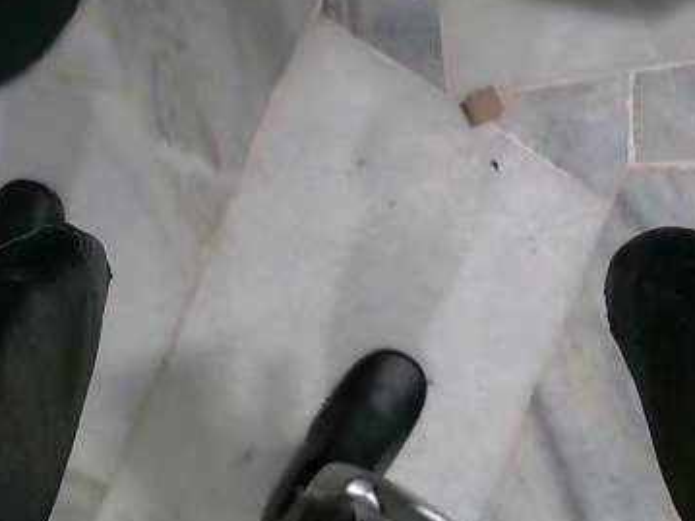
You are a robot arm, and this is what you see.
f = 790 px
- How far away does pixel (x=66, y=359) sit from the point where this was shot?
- 8.5 centimeters.
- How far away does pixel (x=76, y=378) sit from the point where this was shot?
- 8.9 centimeters.
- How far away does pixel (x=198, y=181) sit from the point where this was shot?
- 65.8 centimeters.
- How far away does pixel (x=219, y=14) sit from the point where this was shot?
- 65.7 centimeters.
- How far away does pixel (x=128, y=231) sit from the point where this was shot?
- 65.7 centimeters.
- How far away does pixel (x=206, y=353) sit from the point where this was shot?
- 65.6 centimeters.
